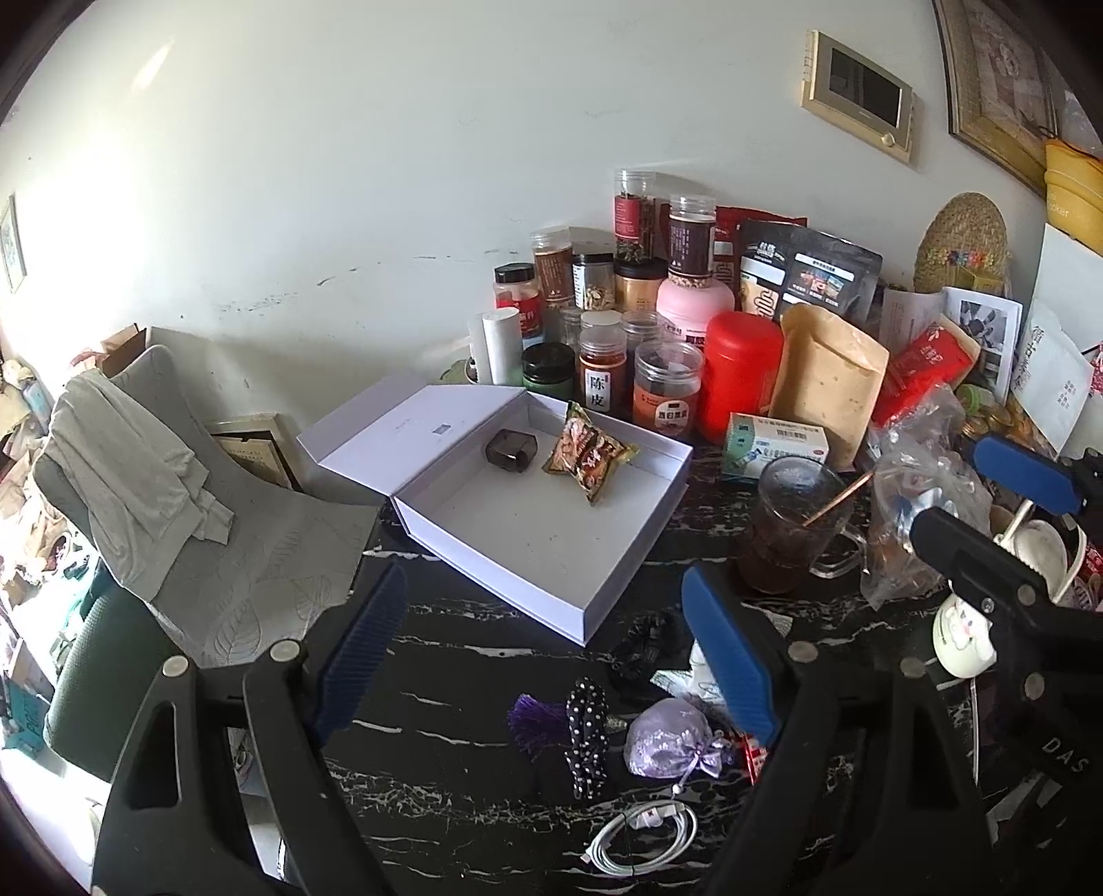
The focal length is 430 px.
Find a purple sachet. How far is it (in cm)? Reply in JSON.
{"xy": [672, 745], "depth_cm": 23.3}
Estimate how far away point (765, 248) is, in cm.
48.1
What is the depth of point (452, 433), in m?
0.50
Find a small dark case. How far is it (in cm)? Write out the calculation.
Position in the image: (507, 449)
Edges: (486, 445), (535, 456)
Span in the image = √((535 − 486)² + (456 − 445)²) = 50 px
Physical span ≈ 6.1 cm
Depth = focal length × physical span ÷ span in the image = 430 × 6.1 ÷ 50 = 52.5 cm
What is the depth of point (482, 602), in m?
0.39
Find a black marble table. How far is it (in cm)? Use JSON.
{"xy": [469, 759], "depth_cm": 27.0}
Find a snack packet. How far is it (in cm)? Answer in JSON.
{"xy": [589, 455], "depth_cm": 46.5}
